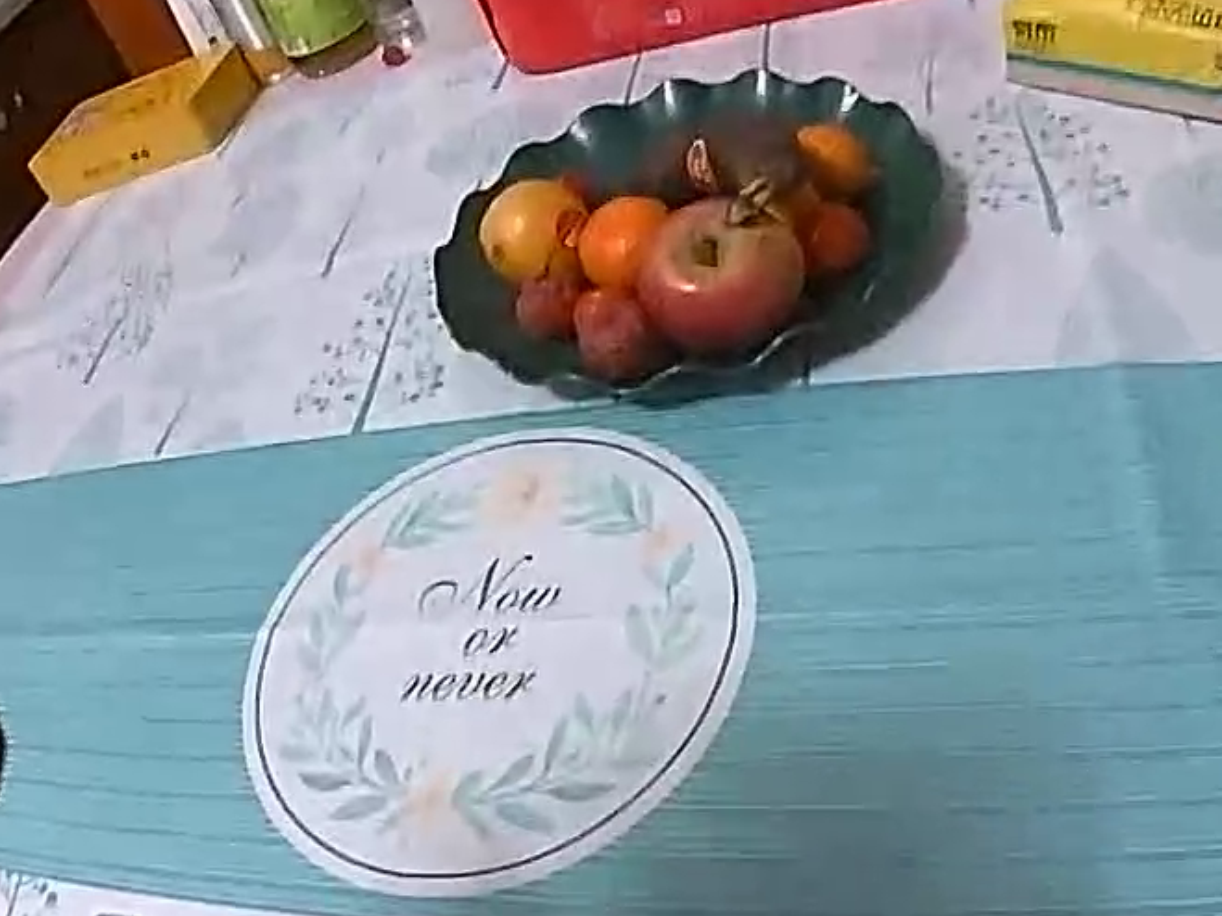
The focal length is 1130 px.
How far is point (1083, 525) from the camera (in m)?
0.373
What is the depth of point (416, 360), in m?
0.530
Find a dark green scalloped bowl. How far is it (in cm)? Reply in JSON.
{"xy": [614, 152], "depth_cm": 57.3}
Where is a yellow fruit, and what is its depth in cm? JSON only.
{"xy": [533, 219], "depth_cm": 49.0}
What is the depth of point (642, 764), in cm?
36.5
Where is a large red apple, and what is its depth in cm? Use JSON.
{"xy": [718, 286], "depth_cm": 42.0}
